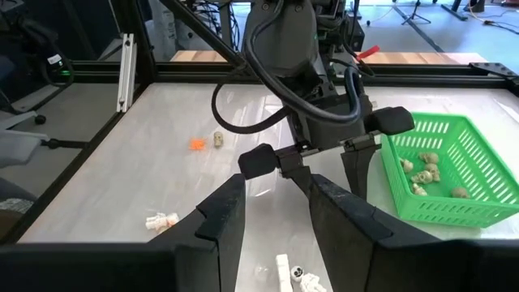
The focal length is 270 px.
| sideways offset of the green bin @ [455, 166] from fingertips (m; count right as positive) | 0.246 |
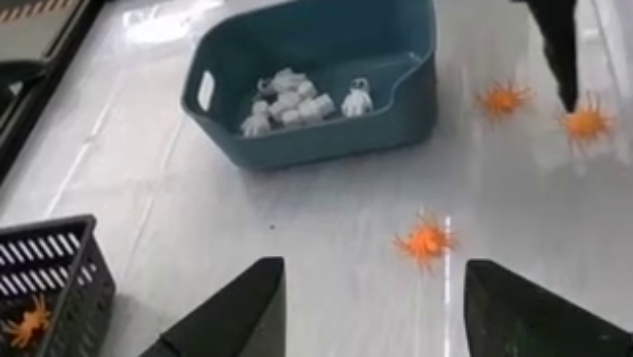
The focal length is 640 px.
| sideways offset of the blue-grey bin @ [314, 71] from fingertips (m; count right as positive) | -0.015 |
